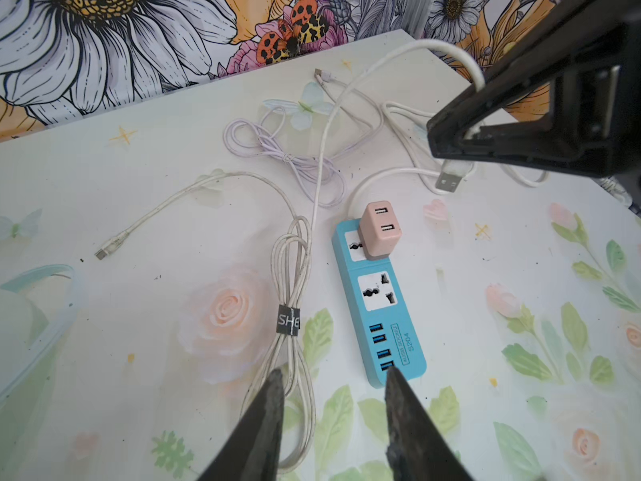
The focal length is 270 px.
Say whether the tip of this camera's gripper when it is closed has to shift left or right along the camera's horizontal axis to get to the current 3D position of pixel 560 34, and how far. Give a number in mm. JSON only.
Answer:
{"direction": "right", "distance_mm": 91}

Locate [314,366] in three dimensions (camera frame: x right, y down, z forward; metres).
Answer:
(-0.005, 0.114, 0.264)

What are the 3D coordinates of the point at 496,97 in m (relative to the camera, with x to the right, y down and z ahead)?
(0.081, -0.062, 0.117)

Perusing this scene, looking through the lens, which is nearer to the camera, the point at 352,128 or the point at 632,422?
the point at 632,422

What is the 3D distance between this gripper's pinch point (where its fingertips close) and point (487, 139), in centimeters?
13.4

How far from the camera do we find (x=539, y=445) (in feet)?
0.814

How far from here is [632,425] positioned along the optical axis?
26.2cm

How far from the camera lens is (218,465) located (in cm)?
6.4

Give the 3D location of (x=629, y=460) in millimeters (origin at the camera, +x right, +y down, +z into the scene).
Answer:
(301, 200, 248)

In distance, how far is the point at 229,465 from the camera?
0.207ft

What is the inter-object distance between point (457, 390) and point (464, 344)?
0.045 metres

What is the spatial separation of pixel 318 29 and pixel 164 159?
0.371 meters

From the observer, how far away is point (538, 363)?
28.2 centimetres

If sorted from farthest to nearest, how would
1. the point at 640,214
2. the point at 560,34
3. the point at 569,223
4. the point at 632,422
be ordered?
the point at 640,214 → the point at 569,223 → the point at 632,422 → the point at 560,34

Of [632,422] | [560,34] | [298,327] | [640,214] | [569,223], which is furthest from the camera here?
[640,214]

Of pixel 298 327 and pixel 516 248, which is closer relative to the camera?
pixel 298 327

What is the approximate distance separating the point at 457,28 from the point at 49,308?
778mm

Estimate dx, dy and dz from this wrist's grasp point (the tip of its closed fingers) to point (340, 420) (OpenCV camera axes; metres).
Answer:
(0.013, 0.103, 0.149)

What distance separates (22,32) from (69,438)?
15.44 inches

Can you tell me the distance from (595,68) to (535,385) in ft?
0.970

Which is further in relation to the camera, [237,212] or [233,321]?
[237,212]

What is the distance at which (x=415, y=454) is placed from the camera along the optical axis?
0.064m

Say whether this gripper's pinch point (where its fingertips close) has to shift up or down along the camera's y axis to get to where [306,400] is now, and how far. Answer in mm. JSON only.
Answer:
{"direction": "down", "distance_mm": 88}

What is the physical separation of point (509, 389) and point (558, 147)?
247 millimetres

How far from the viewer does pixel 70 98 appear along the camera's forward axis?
0.381 meters

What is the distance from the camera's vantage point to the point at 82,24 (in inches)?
13.08

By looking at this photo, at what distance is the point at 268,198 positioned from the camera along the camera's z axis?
1.141ft
